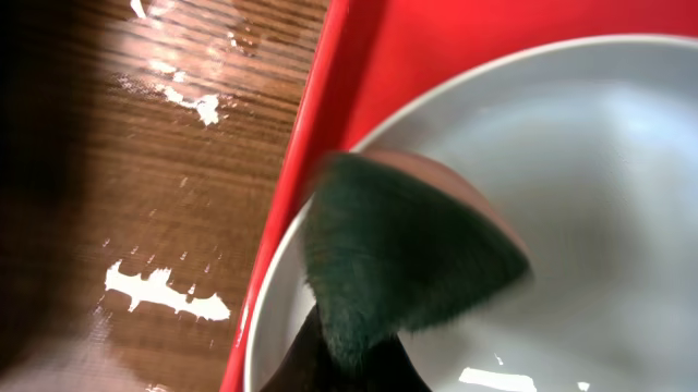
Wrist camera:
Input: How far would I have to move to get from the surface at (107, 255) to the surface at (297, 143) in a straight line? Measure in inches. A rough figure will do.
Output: 3in
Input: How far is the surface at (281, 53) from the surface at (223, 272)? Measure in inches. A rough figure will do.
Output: 3in
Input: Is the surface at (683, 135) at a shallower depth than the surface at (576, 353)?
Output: yep
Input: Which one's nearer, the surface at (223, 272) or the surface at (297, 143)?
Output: the surface at (297, 143)
